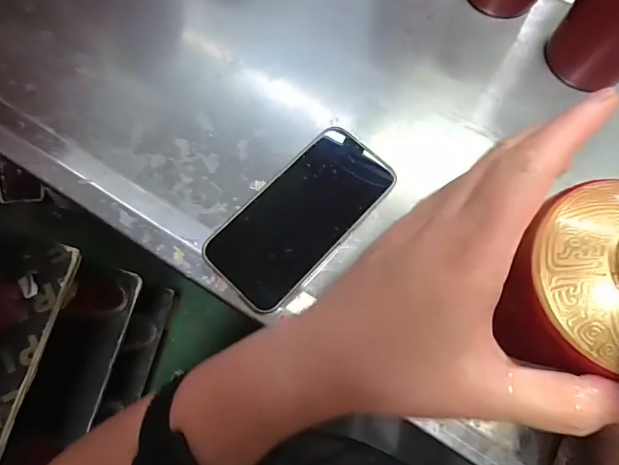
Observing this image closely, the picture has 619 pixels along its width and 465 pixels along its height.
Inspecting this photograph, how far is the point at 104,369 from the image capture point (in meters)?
0.608

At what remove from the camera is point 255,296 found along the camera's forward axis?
302 millimetres

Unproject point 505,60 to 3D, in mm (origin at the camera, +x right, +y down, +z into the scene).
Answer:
(184, -162, 396)

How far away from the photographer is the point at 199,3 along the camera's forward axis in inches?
15.57

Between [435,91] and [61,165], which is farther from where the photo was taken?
[435,91]

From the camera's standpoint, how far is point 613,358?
6.06 inches

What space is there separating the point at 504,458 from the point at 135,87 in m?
0.411

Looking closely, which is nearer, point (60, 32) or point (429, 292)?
point (429, 292)

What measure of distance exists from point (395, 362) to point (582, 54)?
13.85 inches

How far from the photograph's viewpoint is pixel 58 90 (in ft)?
1.185

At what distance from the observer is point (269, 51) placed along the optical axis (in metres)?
0.384

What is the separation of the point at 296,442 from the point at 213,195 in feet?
0.731

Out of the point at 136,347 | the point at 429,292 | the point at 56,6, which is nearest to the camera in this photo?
the point at 429,292

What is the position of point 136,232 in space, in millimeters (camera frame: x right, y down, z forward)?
(-136, 0, 327)

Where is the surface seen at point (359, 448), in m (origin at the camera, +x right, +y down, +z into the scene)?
(0.045, 0.197, 0.394)

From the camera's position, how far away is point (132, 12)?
0.391 meters

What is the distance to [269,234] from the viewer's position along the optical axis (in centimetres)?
32.0

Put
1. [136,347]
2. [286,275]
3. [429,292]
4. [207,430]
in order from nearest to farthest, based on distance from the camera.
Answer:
[429,292] < [207,430] < [286,275] < [136,347]

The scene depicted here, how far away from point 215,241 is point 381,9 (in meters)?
0.279

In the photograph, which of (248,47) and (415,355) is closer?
(415,355)

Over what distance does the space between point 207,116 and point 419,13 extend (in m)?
0.229

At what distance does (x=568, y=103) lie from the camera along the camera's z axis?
386 millimetres
